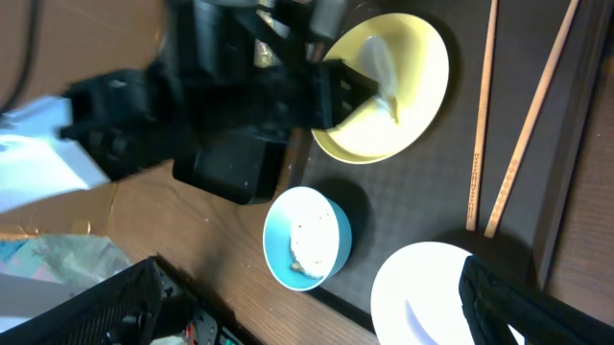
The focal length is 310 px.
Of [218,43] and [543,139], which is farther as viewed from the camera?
[543,139]

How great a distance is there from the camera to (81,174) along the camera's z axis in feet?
0.754

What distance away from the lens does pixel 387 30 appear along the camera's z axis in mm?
376

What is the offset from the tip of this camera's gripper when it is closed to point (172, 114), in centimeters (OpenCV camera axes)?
(-9.9, -7.7, 13.8)

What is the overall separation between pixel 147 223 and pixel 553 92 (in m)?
0.790

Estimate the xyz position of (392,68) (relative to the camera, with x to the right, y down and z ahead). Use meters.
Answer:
(0.106, -0.123, 0.372)

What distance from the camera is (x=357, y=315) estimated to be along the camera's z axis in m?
0.348

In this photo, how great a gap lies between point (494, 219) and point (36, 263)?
111.1 centimetres

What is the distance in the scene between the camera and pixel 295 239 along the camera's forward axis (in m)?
0.414

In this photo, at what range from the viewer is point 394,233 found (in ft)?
1.108

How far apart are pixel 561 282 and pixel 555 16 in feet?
0.748

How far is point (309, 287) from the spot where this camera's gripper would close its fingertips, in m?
0.280

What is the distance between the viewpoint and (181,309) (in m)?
0.537

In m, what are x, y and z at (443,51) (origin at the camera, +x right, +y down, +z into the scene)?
(0.143, -0.123, 0.318)

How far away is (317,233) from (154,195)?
51.4cm

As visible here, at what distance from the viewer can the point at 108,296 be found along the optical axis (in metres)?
0.076

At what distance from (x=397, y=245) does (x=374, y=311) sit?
76 millimetres

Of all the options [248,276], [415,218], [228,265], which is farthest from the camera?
[228,265]

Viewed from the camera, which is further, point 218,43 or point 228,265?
point 228,265

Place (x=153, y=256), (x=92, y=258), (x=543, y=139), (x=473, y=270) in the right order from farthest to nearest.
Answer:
(x=92, y=258) > (x=153, y=256) > (x=543, y=139) > (x=473, y=270)

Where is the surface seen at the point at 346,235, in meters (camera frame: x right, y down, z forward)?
(0.049, 0.074, 0.356)

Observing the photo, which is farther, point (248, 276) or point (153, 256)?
point (153, 256)

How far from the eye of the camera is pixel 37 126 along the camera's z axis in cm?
21.6

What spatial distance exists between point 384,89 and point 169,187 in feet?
1.766

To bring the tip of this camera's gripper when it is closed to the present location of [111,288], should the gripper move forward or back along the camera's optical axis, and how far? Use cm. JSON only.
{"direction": "back", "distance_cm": 1.7}

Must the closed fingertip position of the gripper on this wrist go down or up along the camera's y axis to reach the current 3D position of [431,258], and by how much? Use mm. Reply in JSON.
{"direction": "down", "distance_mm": 43}

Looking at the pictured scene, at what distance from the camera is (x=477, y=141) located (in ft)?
0.972
